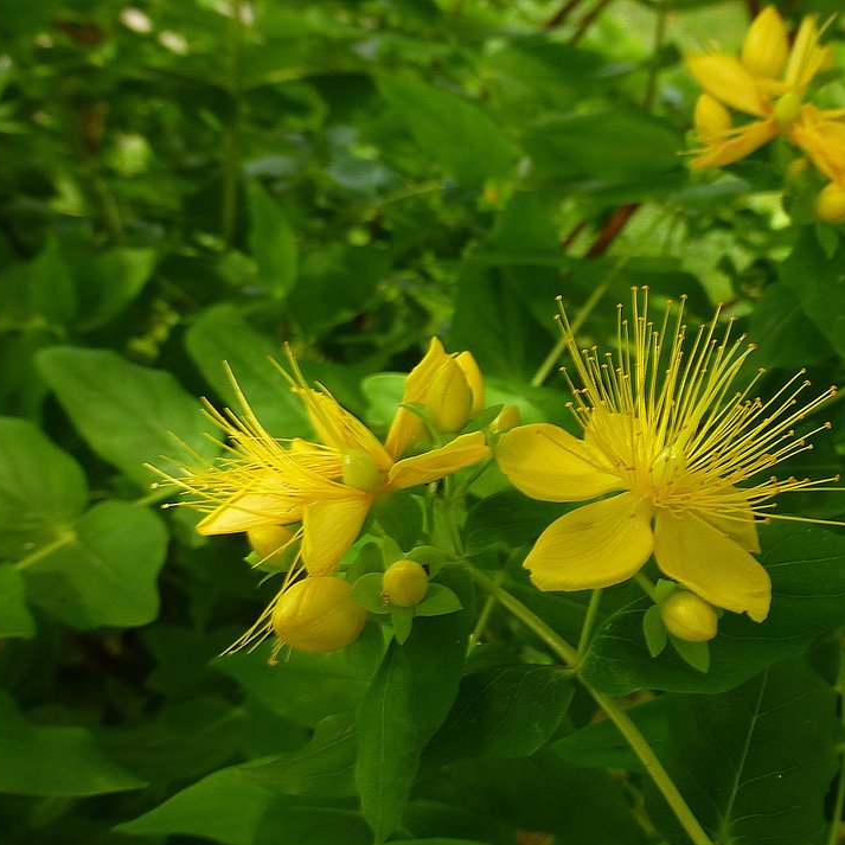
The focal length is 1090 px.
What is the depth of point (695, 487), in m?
0.106
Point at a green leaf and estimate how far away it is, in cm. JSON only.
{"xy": [794, 619], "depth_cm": 9.8}
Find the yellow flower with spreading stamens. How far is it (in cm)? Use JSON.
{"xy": [664, 463], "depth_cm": 10.5}
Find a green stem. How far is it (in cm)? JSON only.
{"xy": [610, 715], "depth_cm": 10.3}
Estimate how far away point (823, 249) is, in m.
0.125
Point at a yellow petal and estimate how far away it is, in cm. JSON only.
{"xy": [593, 545], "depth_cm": 9.8}
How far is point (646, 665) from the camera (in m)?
0.099
